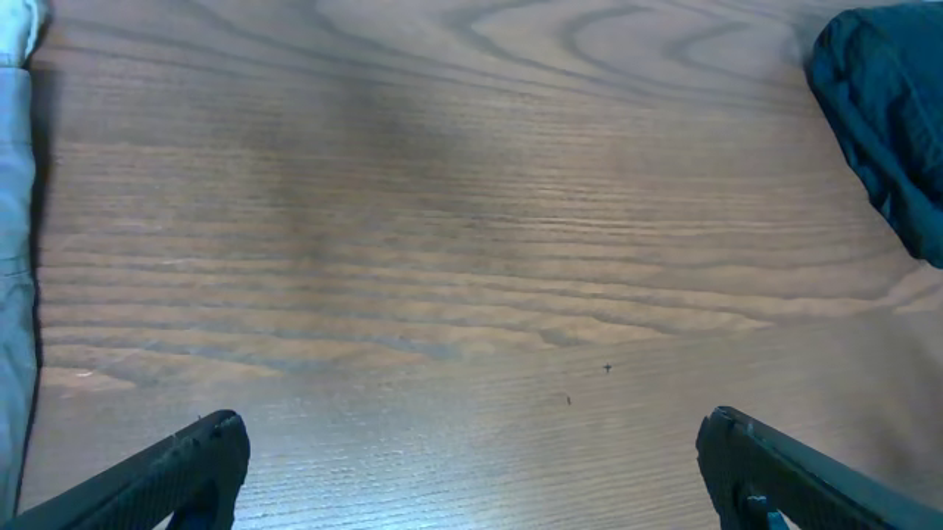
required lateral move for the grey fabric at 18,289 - left
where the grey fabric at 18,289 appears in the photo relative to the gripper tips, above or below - above
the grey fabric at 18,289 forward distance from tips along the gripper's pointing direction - 14 cm
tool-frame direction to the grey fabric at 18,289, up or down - down
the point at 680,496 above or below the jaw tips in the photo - below
